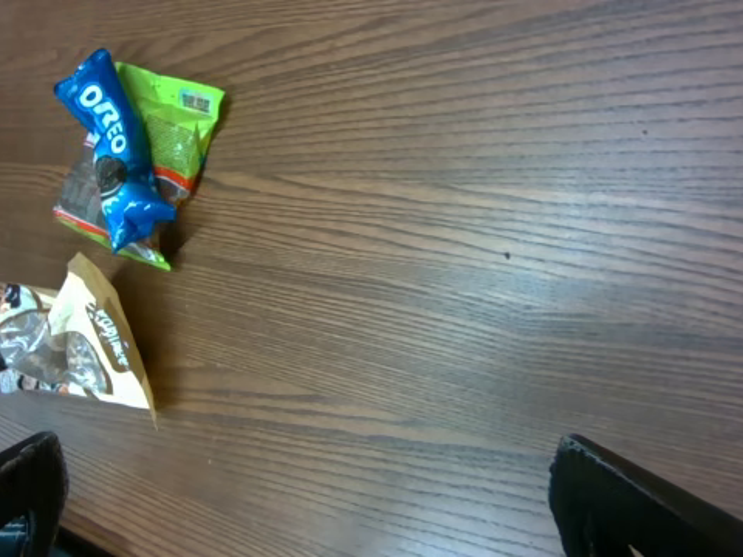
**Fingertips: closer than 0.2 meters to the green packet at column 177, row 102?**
No.

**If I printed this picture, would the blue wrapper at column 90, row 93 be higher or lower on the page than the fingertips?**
Higher.

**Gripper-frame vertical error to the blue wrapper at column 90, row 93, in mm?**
Up by 38 millimeters.

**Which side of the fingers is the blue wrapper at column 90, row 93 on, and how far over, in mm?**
Left by 178 millimeters.

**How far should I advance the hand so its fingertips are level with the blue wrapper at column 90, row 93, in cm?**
36.0 centimeters.

